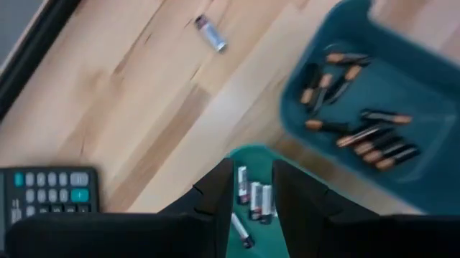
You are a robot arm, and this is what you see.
| EE-frame delta to the black calculator at pixel x=43, y=189 (centimetres; count left and down and forward as positive) | [26, 12, 16] |
